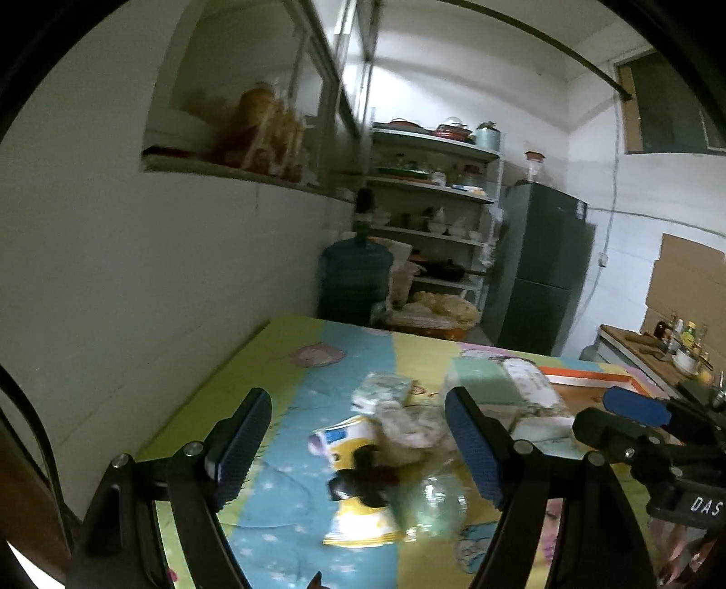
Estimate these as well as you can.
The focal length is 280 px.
yellow-and-white packet position in the image	[358, 512]
sensor-to-green block distance	282 mm
farther one between the crumpled plastic bag seen at [408, 430] and the spot at pixel [395, 127]	the spot at pixel [395, 127]
the spot at pixel [404, 432] depth estimate	206 mm
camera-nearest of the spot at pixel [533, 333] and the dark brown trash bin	not in view
